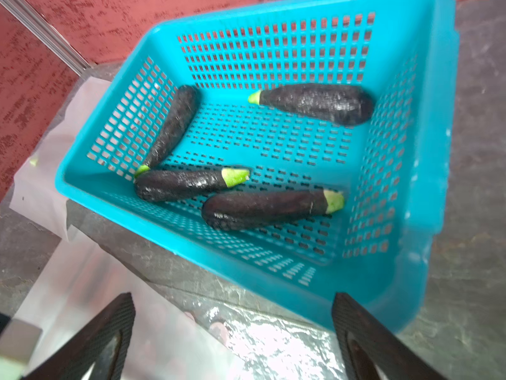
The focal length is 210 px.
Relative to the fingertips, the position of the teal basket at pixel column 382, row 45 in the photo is higher.
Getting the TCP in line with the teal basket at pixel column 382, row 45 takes 15 cm right and 11 cm up.
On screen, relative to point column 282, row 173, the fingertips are lower.
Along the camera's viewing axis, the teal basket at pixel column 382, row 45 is 21 cm out.
